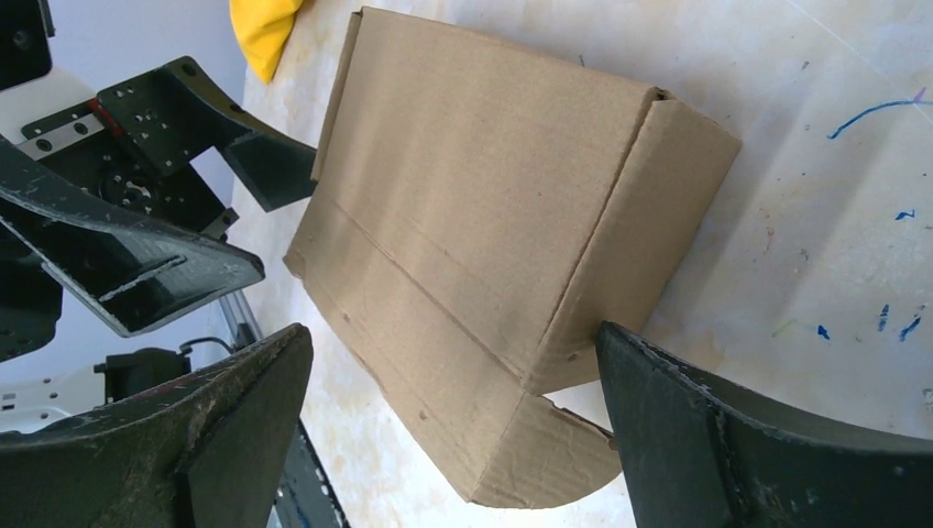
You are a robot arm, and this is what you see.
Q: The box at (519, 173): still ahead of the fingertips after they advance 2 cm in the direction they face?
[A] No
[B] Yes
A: B
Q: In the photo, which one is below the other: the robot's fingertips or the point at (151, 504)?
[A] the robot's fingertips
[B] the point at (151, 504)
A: B
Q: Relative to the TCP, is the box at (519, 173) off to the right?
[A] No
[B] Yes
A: B
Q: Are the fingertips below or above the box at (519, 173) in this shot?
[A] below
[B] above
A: A
